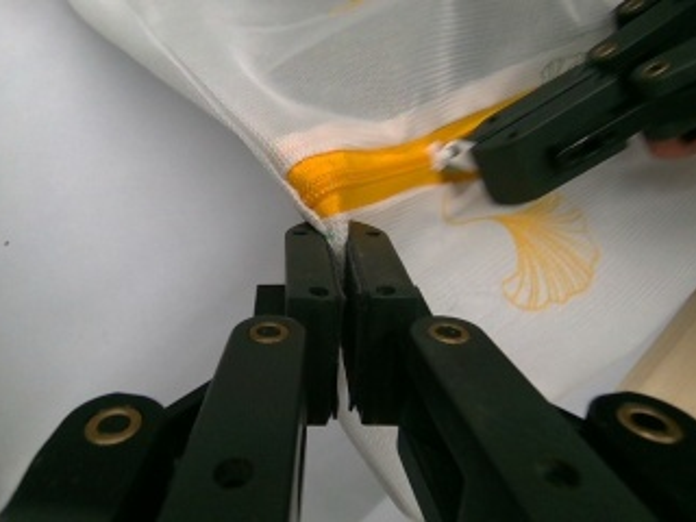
Operator: Is pixel (518,270) farther from the camera than pixel (620,468), or is it the other way around?
Robot: pixel (518,270)
Operator: Which one is farther, camera-wise: pixel (296,462) or pixel (251,325)?
Robot: pixel (251,325)
Operator: Taking pixel (125,403) as the reference, how far behind it is pixel (162,253) in depth in meters? Leave out the unit.
Robot: 0.098
Operator: Tell me the distance from the viewpoint to pixel (142,344). Report lengths in meters. Leave out the unit.
Robot: 0.144
